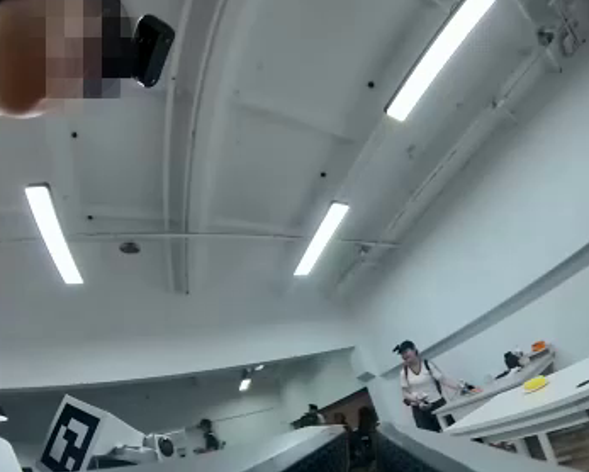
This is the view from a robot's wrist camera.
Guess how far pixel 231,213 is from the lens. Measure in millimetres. 3107 mm
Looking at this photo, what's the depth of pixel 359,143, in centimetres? 271 cm
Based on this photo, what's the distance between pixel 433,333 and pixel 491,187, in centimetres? 196 cm
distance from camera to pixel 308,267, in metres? 3.17 m
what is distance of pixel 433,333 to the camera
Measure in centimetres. 282 cm
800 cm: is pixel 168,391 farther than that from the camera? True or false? False
